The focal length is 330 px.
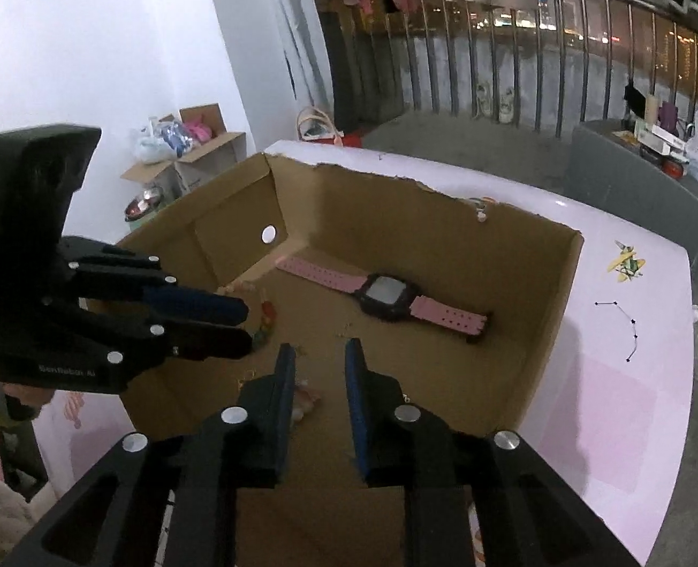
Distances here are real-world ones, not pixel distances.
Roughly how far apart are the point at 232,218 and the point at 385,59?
2296 mm

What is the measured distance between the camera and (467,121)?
1874 mm

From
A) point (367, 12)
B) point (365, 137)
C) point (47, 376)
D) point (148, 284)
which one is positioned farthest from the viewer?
point (365, 137)

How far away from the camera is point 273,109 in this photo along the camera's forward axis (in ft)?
3.99

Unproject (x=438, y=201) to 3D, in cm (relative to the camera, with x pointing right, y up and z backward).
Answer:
(6.2, 5.6, -21.7)

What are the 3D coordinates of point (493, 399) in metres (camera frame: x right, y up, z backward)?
(0.105, -0.082, -0.210)

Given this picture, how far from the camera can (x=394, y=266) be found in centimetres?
29.0

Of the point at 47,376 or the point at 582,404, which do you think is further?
the point at 582,404

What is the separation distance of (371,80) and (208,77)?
4.697ft

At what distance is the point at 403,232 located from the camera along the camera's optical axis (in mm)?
258

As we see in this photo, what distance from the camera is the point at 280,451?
70mm

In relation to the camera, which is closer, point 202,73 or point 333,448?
point 333,448

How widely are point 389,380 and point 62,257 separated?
18.6cm

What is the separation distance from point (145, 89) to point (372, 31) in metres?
1.60

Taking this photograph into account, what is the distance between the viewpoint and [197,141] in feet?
3.88

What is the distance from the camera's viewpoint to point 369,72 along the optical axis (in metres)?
2.06

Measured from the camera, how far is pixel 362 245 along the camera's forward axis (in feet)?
0.99
